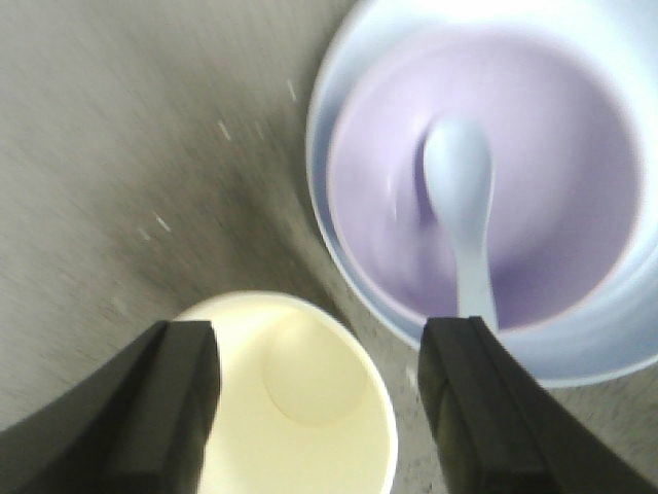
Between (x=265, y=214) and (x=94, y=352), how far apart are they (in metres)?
0.134

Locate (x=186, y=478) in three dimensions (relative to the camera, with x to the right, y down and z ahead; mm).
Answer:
(-22, 42, 85)

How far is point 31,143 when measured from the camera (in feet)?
1.096

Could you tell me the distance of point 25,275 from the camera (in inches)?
12.70

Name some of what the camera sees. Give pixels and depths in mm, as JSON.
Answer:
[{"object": "pale spoon", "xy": [462, 206], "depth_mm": 274}, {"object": "cup", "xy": [299, 402], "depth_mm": 285}]

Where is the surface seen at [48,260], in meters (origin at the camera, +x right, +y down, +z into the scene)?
(-0.170, 0.021, 0.321)

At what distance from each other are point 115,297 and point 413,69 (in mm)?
218

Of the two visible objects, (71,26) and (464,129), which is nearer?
(464,129)

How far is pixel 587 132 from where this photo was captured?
0.241 metres

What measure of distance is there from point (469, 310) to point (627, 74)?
0.167m

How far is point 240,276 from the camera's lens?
0.302 m

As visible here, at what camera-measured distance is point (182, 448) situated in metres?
0.081

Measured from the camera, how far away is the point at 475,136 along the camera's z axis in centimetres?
28.1

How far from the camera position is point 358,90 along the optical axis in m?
0.243

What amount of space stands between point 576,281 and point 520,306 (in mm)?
26

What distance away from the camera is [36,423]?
0.243 feet

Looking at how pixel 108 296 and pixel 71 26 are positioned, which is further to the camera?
pixel 71 26

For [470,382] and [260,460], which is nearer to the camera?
[470,382]
